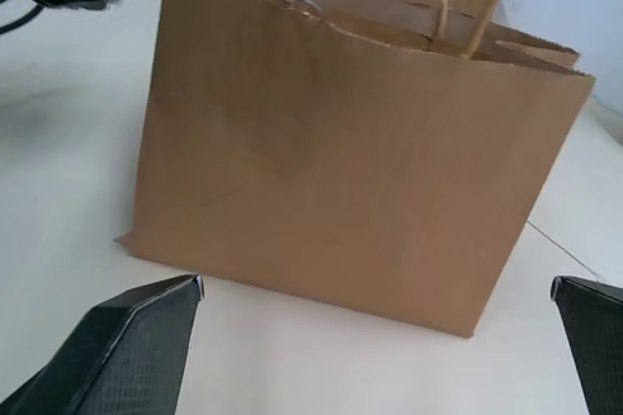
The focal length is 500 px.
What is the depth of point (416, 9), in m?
0.254
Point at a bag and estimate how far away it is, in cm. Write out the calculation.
Pixel: (353, 183)
Edge pixels: (153, 57), (557, 154)
Span in the image = √((557 - 153)² + (154 - 57)²) = 415 px
Physical span ≈ 19.0 cm
Distance = focal length · physical span / span in the image = 500 · 19.0 / 415 = 22.9 cm
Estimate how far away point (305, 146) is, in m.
0.238
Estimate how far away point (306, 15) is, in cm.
21.0
